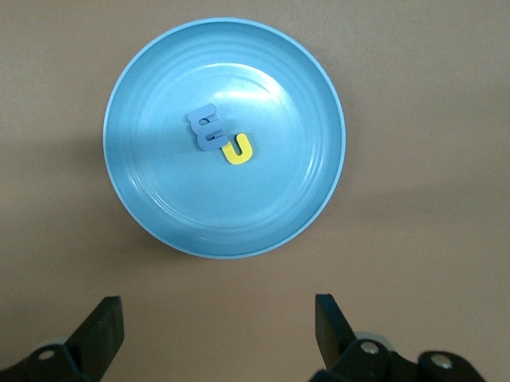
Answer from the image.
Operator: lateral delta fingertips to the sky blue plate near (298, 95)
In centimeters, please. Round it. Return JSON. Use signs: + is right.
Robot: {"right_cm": 6}
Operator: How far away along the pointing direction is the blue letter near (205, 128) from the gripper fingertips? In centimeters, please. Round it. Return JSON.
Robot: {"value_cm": 12}
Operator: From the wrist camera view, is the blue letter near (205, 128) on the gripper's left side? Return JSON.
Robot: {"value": true}
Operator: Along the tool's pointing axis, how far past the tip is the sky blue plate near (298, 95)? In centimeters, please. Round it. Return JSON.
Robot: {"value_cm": 12}
